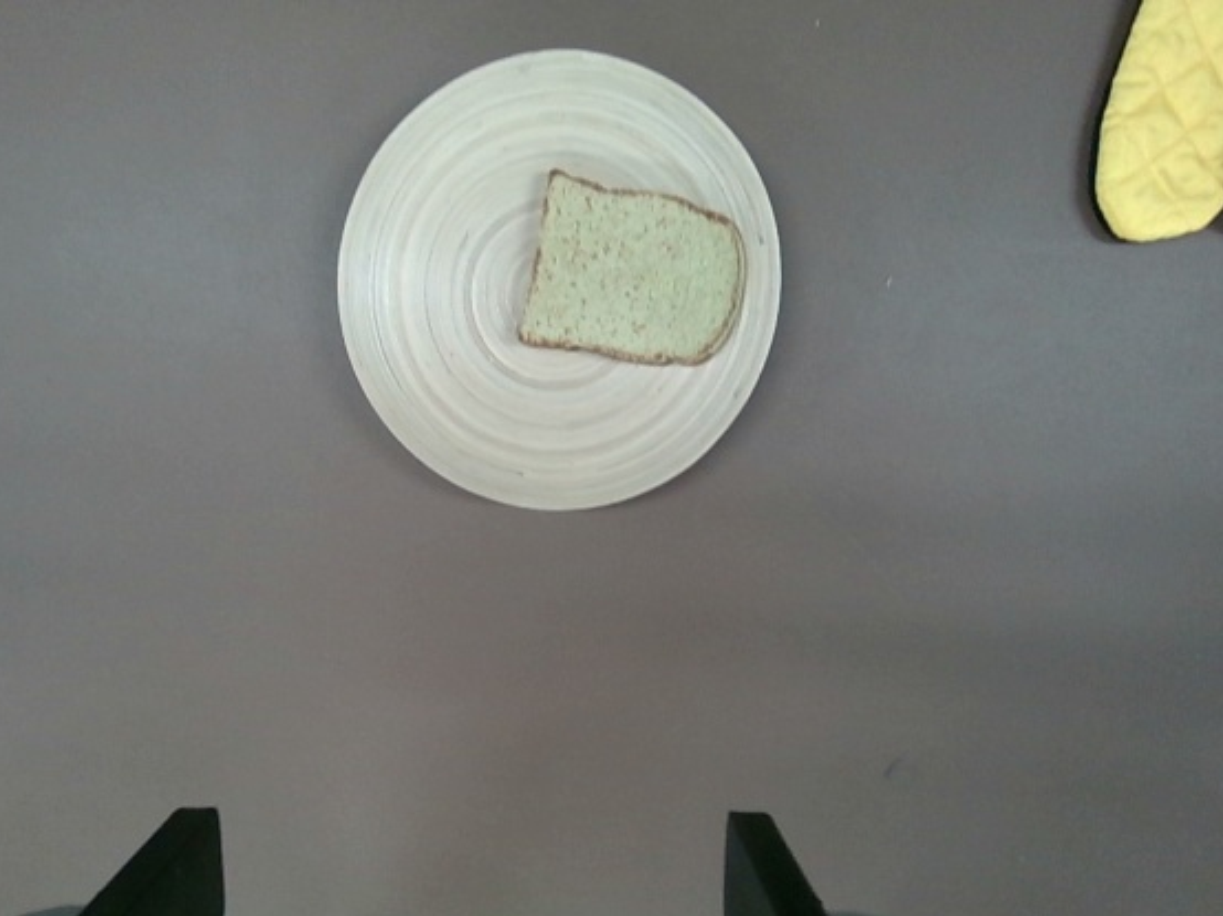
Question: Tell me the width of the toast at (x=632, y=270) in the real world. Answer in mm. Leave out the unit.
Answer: 143

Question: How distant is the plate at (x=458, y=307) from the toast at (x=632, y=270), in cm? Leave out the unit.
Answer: 12.6

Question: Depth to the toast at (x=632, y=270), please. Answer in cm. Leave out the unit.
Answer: 58.6

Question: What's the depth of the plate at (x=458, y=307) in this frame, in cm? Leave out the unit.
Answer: 61.2

